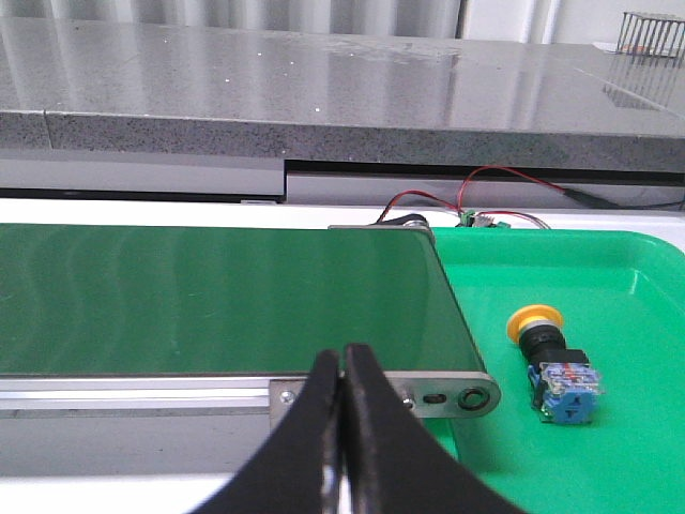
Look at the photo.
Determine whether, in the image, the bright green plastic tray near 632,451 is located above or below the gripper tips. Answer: Below
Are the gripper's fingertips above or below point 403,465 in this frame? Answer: Above
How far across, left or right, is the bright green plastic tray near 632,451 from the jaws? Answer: Right 16.3 centimetres
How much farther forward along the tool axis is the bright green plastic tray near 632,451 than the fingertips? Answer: 13.9 centimetres
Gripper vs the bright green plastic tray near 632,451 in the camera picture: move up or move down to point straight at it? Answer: Down
